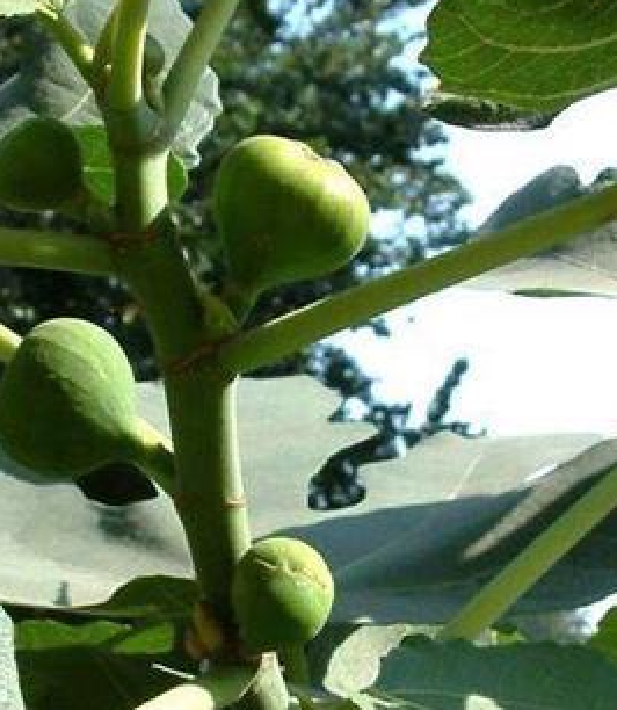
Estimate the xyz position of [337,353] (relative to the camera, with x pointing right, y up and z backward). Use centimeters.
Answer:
(17, 1, -1153)

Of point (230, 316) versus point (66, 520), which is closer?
point (230, 316)

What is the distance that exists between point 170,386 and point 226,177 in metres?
0.07

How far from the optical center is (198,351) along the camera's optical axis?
568mm

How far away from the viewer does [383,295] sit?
556mm

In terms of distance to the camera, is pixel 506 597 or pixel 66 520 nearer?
pixel 506 597

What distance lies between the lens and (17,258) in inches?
21.8

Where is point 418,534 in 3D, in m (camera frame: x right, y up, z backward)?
(0.04, -0.07, -0.76)

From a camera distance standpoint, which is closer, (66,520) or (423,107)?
(423,107)

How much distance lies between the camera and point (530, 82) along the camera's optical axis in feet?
1.94

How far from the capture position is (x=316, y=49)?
11.7 meters

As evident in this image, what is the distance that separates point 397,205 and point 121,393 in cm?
1113

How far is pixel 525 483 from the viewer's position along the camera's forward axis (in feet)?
2.60

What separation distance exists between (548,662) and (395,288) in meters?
0.11

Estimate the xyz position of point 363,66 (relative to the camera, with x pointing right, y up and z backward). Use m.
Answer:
(0.32, 1.71, -11.65)

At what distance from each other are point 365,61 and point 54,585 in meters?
11.1

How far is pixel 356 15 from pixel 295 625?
11747 mm

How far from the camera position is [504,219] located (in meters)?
0.74

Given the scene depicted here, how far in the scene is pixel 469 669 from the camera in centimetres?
54

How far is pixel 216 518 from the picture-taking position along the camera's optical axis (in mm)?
579

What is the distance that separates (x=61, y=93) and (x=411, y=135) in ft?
35.7
